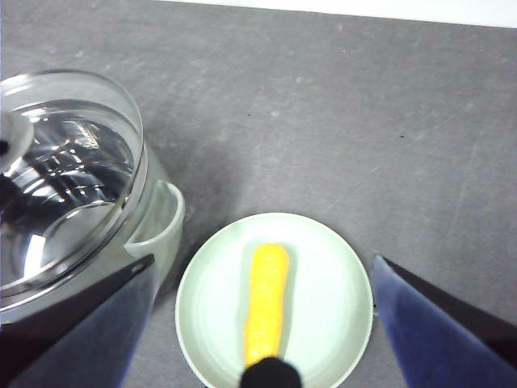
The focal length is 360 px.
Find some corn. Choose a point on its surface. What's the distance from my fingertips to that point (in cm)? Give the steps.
Where the fingertips would meet: at (264, 263), depth ≈ 13.4 cm
Corn: at (270, 264), depth ≈ 37.7 cm
Forward = object depth - fingertip depth = 37.7 - 13.4 = 24.3 cm
Right of the fingertips ≈ 0.6 cm
Down from the fingertips ≈ 4.8 cm
Distance = sqrt(forward^2 + right^2 + down^2) = sqrt(24.3^2 + 0.6^2 + 4.8^2) = 24.8 cm
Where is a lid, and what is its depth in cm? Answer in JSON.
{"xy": [70, 132], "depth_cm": 41.6}
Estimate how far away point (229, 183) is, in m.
0.49
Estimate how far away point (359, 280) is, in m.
0.38
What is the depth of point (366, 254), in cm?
41.8
